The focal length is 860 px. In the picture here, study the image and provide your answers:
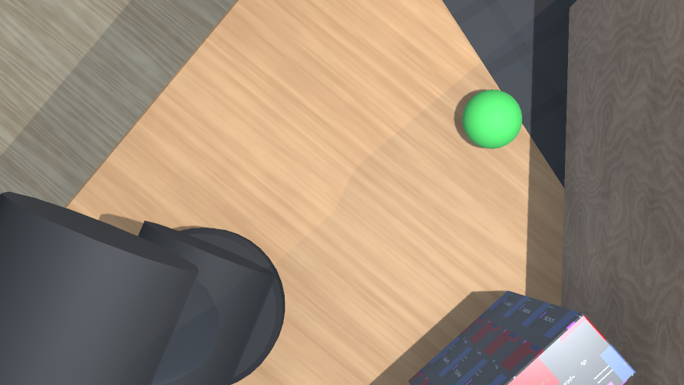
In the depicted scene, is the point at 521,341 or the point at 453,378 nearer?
the point at 521,341

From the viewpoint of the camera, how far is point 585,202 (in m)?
0.541

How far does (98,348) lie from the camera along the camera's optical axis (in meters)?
0.302

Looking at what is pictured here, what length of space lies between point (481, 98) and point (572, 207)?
3.75 inches

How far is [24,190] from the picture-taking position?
4.758ft

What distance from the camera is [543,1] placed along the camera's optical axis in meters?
0.602

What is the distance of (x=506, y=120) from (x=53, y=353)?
35.1 centimetres

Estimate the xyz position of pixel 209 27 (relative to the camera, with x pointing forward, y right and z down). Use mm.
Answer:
(1466, -227, -283)

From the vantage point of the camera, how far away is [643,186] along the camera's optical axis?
0.439 meters

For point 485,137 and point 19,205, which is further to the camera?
point 485,137

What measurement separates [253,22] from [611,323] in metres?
0.313

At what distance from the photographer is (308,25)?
602 mm

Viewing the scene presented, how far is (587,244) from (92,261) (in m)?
0.337

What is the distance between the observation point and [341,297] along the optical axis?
591 mm

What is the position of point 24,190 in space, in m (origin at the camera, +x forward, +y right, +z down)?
(1.450, -0.539, -0.003)

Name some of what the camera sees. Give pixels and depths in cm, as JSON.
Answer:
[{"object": "ball", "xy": [492, 118], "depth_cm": 55.9}]

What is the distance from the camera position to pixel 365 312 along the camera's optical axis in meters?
0.591
